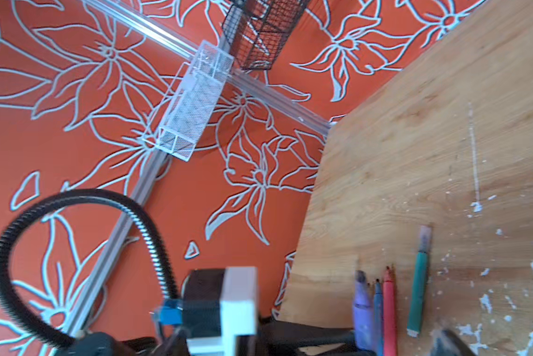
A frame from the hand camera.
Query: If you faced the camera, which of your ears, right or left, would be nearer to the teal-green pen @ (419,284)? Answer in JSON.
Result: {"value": "left"}
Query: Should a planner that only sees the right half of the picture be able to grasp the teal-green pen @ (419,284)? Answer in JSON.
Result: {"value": "yes"}
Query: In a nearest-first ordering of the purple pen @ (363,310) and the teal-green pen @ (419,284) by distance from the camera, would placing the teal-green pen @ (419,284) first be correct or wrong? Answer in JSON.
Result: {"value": "wrong"}
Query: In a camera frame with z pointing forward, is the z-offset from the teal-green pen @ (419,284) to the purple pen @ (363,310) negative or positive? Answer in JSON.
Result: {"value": "negative"}
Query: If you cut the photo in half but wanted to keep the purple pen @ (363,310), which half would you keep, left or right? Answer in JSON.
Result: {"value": "right"}
